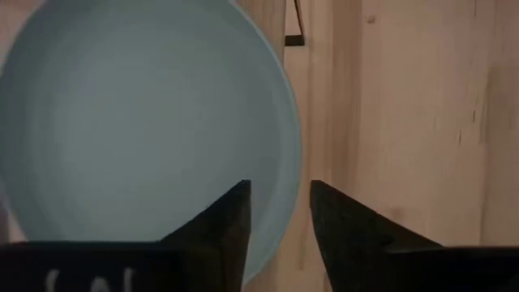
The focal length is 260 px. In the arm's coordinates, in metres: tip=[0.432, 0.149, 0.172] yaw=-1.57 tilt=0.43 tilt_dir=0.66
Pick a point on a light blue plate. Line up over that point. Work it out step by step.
Light blue plate: pixel (139, 129)
Going straight down, the gripper lands at: (316, 165)
Offset right in the picture: about -0.091 m
Offset up in the picture: about 0.030 m
Picture right, in the arm's axes = (cos(yaw), sin(yaw)) = (cos(-1.57), sin(-1.57)) = (0.001, -1.000)
Picture up, in the arm's axes = (-sin(yaw), cos(yaw)) = (1.000, 0.001)
Move = offset right * picture right + offset up * picture up = -0.091 * (0.001, -1.000) + 0.030 * (1.000, 0.001) = (0.030, 0.091) m
New position = tip + move = (0.432, 0.149) + (0.030, 0.091) = (0.462, 0.240) m
Length of the move = sqrt(0.030^2 + 0.091^2) = 0.096 m
Lined up before the move (within 0.02 m)? 0.096 >= 0.02, so no
